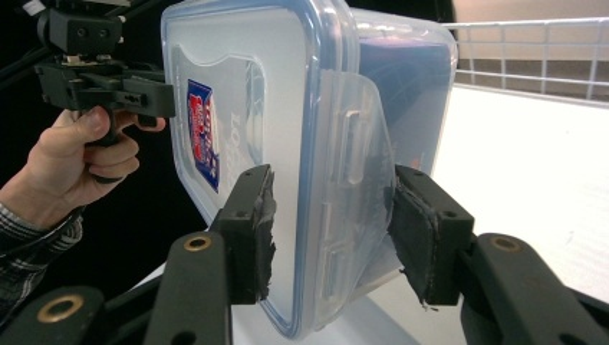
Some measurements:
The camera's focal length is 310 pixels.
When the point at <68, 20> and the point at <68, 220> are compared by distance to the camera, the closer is the point at <68, 20>.
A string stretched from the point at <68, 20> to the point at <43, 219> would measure 183 mm.
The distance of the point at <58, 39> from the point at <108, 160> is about 100 mm.
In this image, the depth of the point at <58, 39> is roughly 243 mm.
